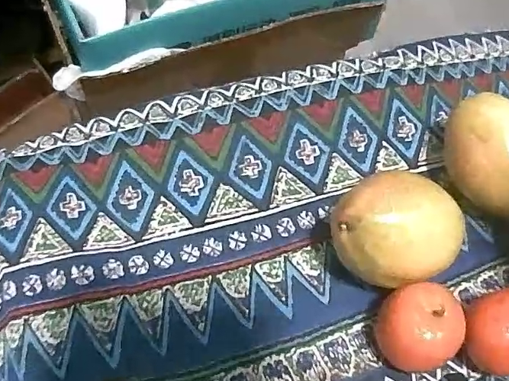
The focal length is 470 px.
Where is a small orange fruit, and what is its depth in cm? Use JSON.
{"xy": [421, 319], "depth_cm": 21.3}
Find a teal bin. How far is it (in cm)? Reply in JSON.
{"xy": [251, 10], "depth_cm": 39.1}
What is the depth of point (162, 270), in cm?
24.0
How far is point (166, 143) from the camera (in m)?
0.264
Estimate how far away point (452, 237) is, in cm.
22.2
